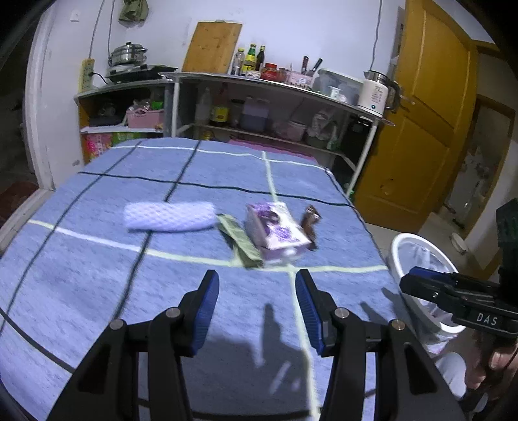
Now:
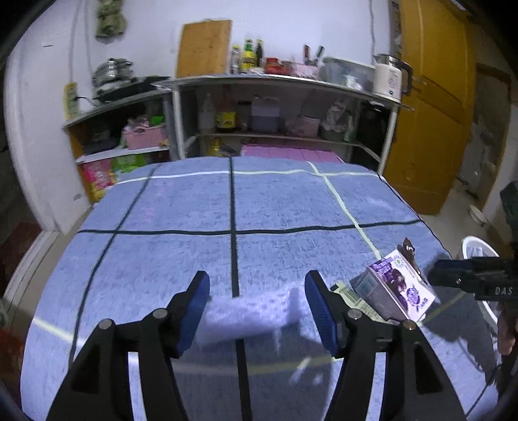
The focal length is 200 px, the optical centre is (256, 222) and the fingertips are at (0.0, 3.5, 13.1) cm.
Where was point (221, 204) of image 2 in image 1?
[177, 167]
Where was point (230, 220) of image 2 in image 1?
[178, 176]
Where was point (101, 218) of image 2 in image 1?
[94, 166]
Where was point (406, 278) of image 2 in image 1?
[282, 220]
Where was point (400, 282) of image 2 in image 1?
[274, 220]
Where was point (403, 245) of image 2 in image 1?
[306, 210]
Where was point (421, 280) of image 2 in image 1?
[301, 228]
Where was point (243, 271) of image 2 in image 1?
[170, 201]
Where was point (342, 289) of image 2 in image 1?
[226, 218]
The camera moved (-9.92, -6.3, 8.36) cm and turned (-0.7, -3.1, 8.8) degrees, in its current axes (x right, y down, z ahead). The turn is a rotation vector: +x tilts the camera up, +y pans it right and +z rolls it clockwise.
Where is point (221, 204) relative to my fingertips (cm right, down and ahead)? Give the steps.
Match in image 1: (177, 167)
Lens distortion: too large to triangulate
Depth by eye ≈ 27.8 cm
Right of the camera = (x - centre x) · depth / focal length = (221 - 256) · 27.8 / 200 = -4.9 cm
Down from the camera = (y - centre y) · depth / focal length = (204 - 222) · 27.8 / 200 = -2.5 cm
Offset = (right, down, depth) - fingertips = (-4.9, -2.5, 27.8) - (0.0, 3.5, 13.1) = (-4.9, -6.0, 14.7) cm
Would the fingertips close on that exact spot? no
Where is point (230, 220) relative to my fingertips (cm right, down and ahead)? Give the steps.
Match in image 1: (178, 176)
Lens distortion: too large to triangulate
Depth by eye ≈ 25.2 cm
Right of the camera = (x - centre x) · depth / focal length = (230 - 256) · 25.2 / 200 = -3.3 cm
Down from the camera = (y - centre y) · depth / focal length = (220 - 222) · 25.2 / 200 = -0.3 cm
Offset = (right, down, depth) - fingertips = (-3.3, -0.3, 25.2) - (0.0, 3.5, 13.1) = (-3.3, -3.8, 12.1) cm
Would the fingertips close on that exact spot? no
